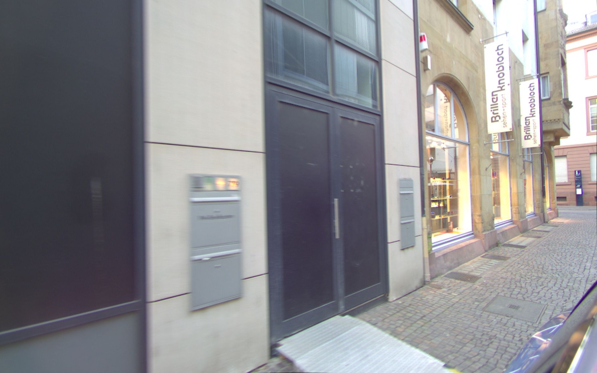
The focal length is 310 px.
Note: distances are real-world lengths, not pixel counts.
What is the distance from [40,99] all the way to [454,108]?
802 cm

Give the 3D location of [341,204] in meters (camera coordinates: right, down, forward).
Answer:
(0.52, 0.23, 3.42)

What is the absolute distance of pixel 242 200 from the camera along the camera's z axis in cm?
251

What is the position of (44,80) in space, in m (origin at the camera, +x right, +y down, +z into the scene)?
(-1.36, -0.54, 1.68)

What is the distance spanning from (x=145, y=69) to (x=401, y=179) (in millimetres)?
3382

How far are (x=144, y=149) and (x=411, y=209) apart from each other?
3639 mm

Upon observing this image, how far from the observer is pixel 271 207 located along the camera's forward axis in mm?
2726

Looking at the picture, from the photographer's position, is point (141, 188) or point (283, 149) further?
point (283, 149)

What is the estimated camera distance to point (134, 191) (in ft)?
6.55

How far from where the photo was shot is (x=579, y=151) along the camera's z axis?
985 inches

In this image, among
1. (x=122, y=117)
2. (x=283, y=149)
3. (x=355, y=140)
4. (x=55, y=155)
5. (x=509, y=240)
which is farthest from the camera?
(x=509, y=240)

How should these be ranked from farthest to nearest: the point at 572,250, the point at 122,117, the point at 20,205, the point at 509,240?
the point at 509,240 > the point at 572,250 > the point at 122,117 > the point at 20,205

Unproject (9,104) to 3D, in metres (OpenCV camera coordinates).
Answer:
(-1.46, -0.39, 1.58)

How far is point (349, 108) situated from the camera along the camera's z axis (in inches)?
142

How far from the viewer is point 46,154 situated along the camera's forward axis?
5.59 ft

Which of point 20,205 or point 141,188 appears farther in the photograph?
point 141,188

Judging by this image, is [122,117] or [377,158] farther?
[377,158]

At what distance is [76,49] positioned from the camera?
178 cm

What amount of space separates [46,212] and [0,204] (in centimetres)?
19

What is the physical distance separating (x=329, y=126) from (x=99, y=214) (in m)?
2.27

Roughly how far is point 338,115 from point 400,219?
1742 millimetres

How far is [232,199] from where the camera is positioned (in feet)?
7.94

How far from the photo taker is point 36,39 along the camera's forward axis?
5.47ft
